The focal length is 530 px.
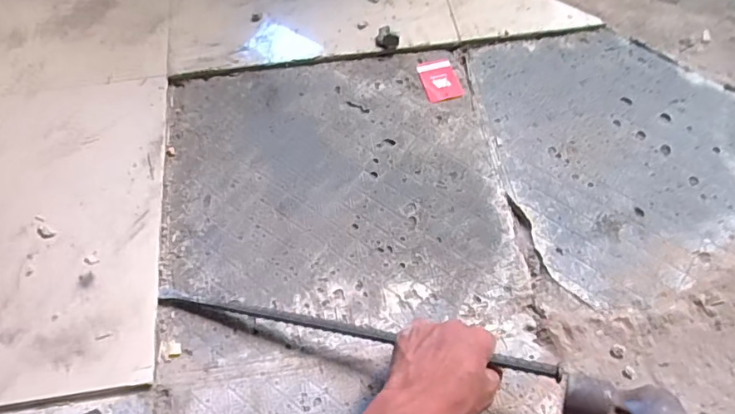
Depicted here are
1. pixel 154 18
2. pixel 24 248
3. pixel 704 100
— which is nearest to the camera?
pixel 24 248

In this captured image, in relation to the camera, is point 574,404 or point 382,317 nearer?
point 574,404

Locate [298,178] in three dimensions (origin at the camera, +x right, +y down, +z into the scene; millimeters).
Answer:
(-81, -34, 625)

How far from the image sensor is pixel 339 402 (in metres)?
0.508

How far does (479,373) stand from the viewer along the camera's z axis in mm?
432

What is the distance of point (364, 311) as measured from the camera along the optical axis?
1.807 feet

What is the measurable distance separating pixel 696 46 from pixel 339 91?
19.79 inches

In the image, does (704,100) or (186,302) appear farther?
(704,100)

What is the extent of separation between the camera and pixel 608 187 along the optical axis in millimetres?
617

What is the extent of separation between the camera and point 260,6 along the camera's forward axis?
0.752m

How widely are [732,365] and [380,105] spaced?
0.472m

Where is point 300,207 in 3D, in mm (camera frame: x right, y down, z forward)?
(-77, 0, 606)

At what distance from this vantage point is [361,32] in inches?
28.79

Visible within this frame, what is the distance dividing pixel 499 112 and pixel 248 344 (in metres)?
0.411

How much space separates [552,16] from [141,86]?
22.16 inches

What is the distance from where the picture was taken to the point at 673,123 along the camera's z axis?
65.9 centimetres

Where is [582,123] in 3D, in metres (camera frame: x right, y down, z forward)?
(0.270, -0.105, 0.666)

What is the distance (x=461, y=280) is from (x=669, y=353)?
8.43 inches

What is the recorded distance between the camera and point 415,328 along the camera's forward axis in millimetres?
459

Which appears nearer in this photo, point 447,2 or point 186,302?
point 186,302

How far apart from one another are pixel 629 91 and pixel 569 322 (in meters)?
0.331

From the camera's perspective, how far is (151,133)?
0.651 metres

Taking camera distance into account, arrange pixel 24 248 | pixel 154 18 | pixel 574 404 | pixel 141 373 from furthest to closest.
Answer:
pixel 154 18 > pixel 24 248 > pixel 141 373 > pixel 574 404
